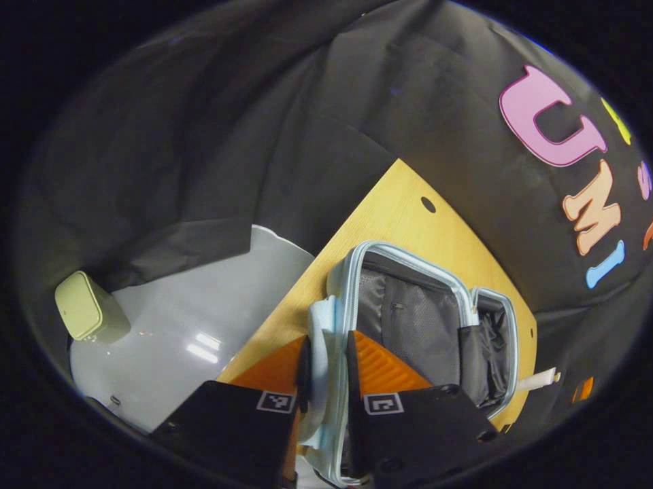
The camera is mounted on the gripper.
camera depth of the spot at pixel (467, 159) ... 464mm
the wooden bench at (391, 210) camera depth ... 407mm
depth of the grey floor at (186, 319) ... 662mm
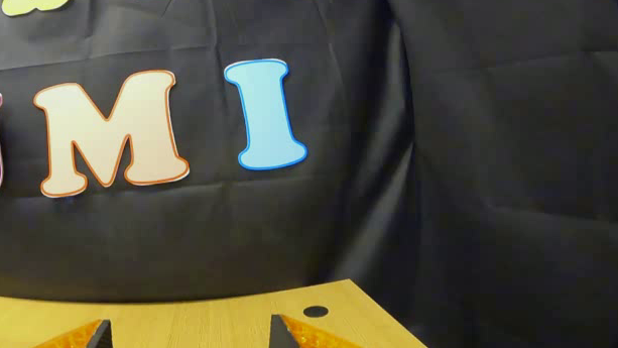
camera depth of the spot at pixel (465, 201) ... 809mm
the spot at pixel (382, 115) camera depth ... 915mm
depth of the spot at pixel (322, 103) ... 840mm
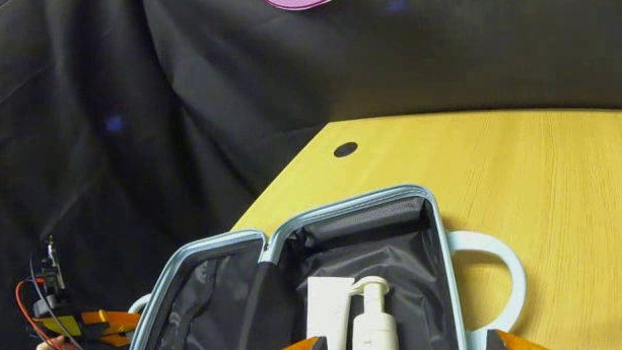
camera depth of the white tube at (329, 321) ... 323mm
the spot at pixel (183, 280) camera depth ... 471mm
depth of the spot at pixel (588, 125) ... 425mm
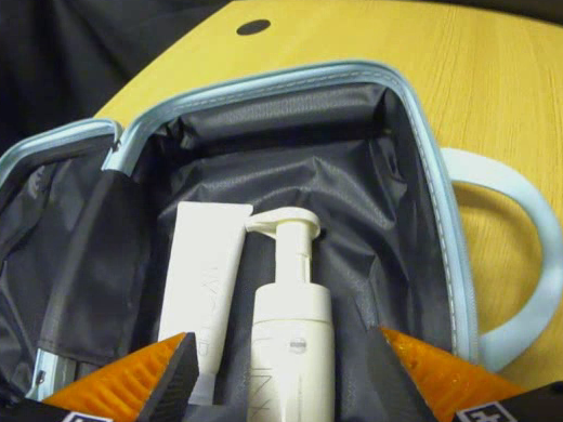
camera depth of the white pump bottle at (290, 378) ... 149mm
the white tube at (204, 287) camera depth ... 216mm
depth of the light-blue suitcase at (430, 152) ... 182mm
